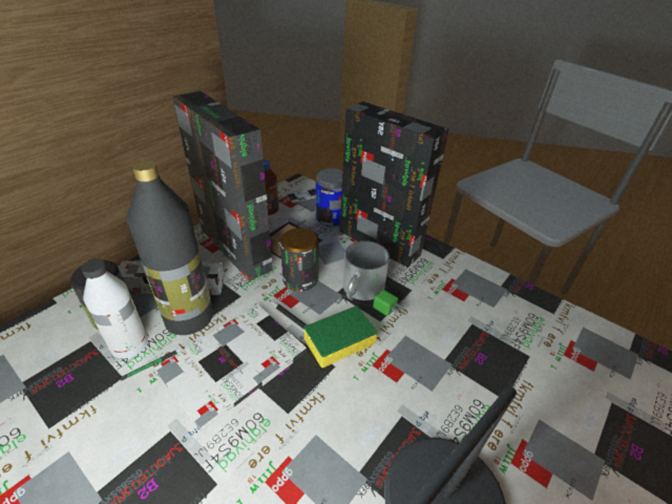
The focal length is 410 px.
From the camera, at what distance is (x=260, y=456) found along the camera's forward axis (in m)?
0.568

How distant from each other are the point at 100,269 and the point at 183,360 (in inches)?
7.75

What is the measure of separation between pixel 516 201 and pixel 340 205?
32.00 inches

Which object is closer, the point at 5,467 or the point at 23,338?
the point at 5,467

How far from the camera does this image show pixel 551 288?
1781mm

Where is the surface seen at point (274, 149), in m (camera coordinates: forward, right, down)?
(2.708, -0.409, -0.681)

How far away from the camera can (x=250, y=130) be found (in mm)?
653

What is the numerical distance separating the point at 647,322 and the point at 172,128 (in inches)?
74.88

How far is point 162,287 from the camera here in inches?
25.41

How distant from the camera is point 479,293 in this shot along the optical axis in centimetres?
83.0

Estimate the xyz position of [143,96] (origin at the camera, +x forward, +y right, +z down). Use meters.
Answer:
(1.053, -0.499, -0.404)

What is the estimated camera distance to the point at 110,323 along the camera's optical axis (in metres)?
0.627

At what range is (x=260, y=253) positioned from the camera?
0.809 metres

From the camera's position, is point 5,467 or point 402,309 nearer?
point 5,467

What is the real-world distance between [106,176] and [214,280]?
53.9 cm

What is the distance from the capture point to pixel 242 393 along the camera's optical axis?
62.9cm

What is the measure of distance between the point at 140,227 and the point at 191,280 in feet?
0.414

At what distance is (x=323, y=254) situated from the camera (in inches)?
35.46

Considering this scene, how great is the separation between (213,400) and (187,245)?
240mm

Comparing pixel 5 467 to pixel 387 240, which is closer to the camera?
pixel 5 467

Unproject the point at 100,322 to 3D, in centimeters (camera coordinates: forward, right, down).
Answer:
(62.5, -36.2, 10.9)
